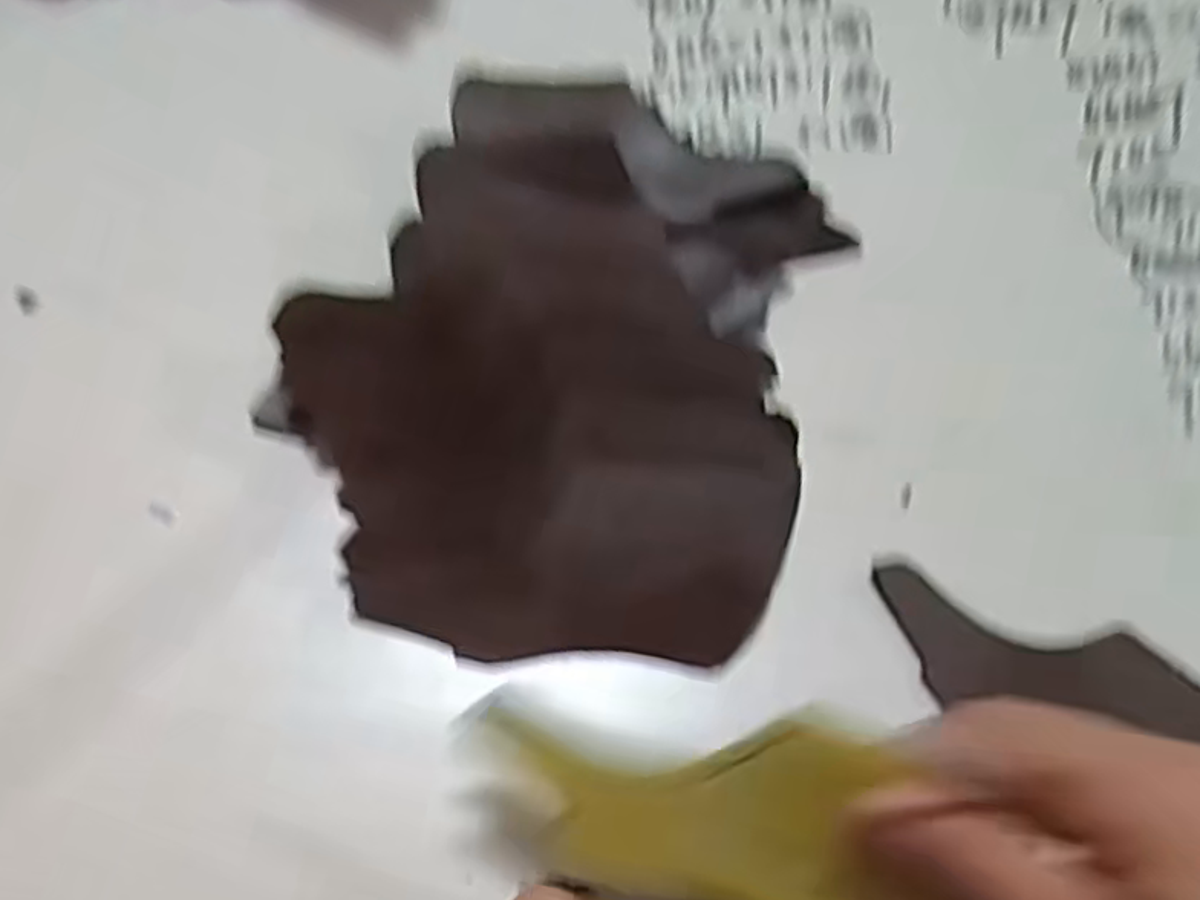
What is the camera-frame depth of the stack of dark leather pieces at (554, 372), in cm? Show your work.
Opposite edges: (252, 422), (788, 422)
Real size across the line of sight ≈ 20.6 cm
Size in pixels = 788 - 252 = 536 px
Focal length ≈ 970 px
Distance from the camera = focal length · real size / size in pixels = 970 · 20.6 / 536 = 37.3 cm
